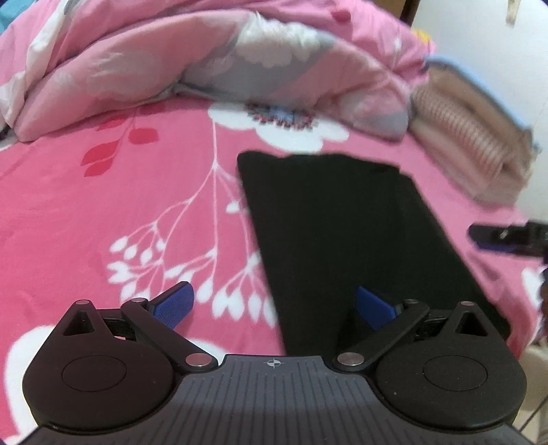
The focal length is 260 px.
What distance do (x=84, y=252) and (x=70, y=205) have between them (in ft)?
0.224

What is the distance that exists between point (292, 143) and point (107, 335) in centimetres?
33.6

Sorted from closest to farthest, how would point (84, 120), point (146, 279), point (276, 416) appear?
1. point (276, 416)
2. point (146, 279)
3. point (84, 120)

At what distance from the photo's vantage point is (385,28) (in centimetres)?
40.4

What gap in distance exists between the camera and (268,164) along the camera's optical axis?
0.268m

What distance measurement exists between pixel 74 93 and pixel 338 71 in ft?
1.360

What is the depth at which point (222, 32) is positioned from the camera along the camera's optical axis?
288 millimetres

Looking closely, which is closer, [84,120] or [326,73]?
[84,120]

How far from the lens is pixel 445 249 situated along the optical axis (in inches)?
9.05

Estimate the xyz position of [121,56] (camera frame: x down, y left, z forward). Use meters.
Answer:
(-0.235, 0.210, 0.249)

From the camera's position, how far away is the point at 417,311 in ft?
0.277

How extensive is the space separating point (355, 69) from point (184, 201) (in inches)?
14.06

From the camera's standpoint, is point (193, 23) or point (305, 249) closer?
point (305, 249)

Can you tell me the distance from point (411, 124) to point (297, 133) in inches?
13.80

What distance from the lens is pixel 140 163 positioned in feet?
0.858

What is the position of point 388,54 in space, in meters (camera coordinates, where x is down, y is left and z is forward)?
(-0.381, -0.249, 0.431)

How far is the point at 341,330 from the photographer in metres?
0.161

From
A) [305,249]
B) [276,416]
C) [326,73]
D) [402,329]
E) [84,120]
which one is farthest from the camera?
[326,73]

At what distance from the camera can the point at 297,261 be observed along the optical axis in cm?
19.5

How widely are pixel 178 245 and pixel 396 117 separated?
0.451 meters

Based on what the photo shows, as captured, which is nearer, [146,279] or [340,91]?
[146,279]

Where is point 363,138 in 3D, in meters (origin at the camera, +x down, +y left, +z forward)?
(-0.166, -0.163, 0.436)

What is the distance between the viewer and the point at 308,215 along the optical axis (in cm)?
22.9
